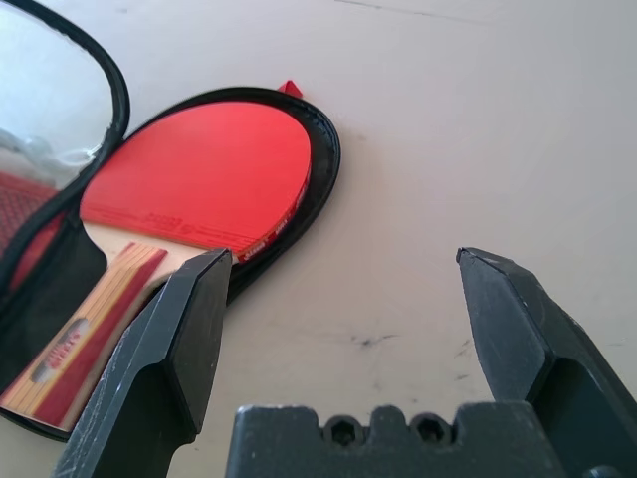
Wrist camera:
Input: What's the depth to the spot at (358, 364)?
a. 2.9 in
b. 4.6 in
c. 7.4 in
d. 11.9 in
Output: c. 7.4 in
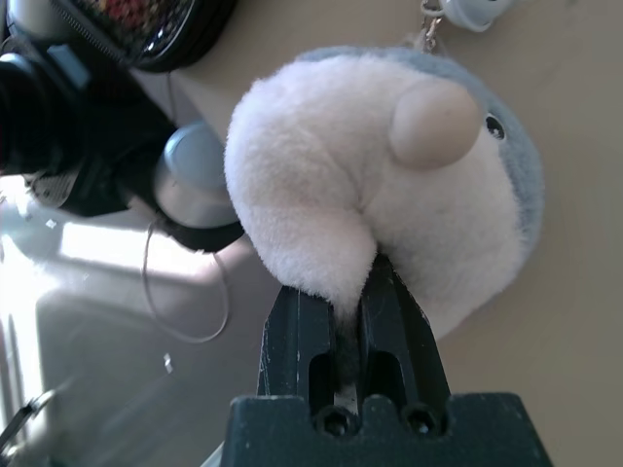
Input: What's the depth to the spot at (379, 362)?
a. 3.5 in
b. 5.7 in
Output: a. 3.5 in
